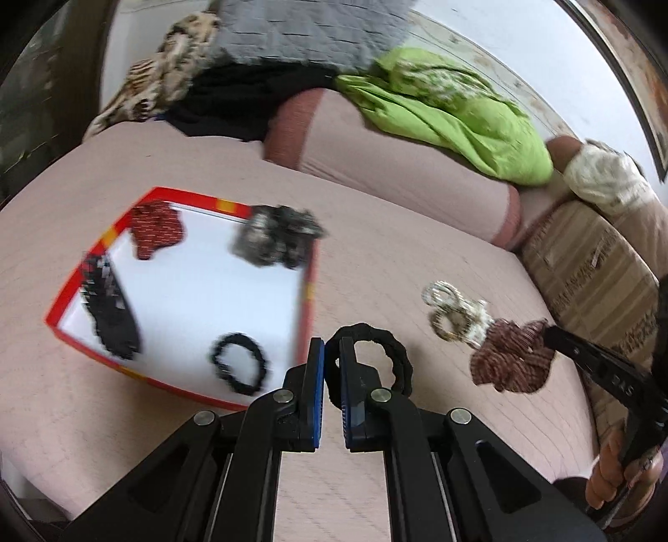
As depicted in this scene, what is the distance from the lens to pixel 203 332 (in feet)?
0.728

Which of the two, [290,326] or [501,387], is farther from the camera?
[290,326]

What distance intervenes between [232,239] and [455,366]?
35.1cm

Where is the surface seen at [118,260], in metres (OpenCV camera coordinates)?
(-0.259, -0.023, 0.230)

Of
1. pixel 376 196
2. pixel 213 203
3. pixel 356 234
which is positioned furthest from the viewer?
pixel 376 196

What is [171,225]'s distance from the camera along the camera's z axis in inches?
10.66

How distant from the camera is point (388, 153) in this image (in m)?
0.576

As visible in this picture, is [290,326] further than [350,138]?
No

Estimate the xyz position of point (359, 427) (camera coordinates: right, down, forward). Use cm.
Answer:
(0.8, 4.5, 6.9)

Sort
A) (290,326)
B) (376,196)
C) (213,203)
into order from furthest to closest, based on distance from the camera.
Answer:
(376,196) > (213,203) > (290,326)

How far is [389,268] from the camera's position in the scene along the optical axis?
413mm

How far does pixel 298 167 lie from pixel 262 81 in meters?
0.275

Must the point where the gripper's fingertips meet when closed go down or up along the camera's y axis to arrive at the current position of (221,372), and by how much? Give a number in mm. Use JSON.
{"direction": "down", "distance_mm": 49}

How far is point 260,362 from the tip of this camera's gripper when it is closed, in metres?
0.123

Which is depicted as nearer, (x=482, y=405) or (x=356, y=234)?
(x=482, y=405)

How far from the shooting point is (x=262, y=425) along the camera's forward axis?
0.065 m

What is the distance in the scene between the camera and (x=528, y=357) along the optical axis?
6.02 inches

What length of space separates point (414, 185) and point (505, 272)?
344 millimetres

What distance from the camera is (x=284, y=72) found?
1.691 ft

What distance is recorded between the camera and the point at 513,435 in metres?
0.248

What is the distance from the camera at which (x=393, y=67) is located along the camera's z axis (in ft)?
1.534

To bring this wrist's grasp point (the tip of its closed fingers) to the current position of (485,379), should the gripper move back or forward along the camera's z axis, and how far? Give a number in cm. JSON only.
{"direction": "forward", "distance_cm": 4.3}

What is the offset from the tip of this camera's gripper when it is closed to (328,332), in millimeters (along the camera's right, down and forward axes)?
(-5, 25, 158)

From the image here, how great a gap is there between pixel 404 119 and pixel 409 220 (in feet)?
0.832

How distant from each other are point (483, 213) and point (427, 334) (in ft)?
1.728

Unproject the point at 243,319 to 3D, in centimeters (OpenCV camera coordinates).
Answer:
(-9.2, 4.2, 25.1)

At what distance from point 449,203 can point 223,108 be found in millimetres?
666
